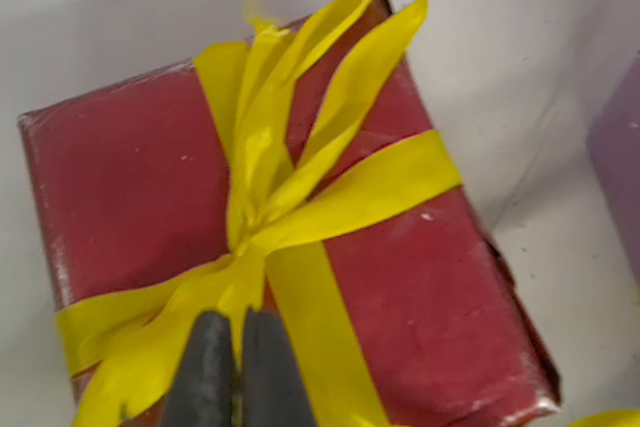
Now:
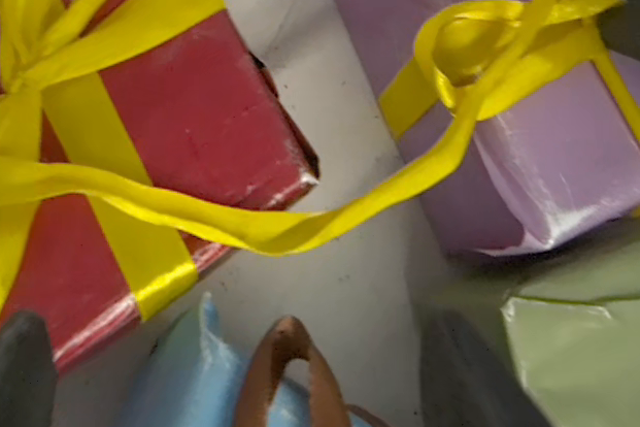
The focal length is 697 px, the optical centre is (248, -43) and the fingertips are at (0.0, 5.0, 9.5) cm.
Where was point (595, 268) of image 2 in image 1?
out of view
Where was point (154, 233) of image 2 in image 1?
out of view
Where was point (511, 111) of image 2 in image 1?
out of view
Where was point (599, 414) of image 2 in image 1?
out of view
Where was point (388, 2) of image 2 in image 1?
out of view
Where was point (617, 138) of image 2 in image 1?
out of view
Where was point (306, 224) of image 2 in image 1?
out of view
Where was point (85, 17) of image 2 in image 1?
[312, 180]
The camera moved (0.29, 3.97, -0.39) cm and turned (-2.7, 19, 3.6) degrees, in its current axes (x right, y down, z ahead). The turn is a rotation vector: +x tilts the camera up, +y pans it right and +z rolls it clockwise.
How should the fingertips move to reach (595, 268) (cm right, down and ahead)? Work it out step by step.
In image 1: out of view, so can't triangulate
Depth by eye ≈ 24.8 cm
Right of the camera ≈ 12.4 cm
Down from the camera ≈ 10.4 cm
From the fingertips = (right, down, depth) - fingertips = (12.4, 10.4, 24.8) - (0.0, 5.0, 9.5) = (12.4, 5.4, 15.3) cm
Between the fingers? no
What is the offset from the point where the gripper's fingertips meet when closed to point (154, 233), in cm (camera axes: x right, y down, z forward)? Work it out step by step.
In image 1: out of view, so can't triangulate
Depth by eye ≈ 21.0 cm
Right of the camera ≈ -2.9 cm
Down from the camera ≈ 7.8 cm
From the fingertips = (right, down, depth) - fingertips = (-2.9, 7.8, 21.0) - (0.0, 5.0, 9.5) = (-2.9, 2.8, 11.5) cm
Between the fingers? no
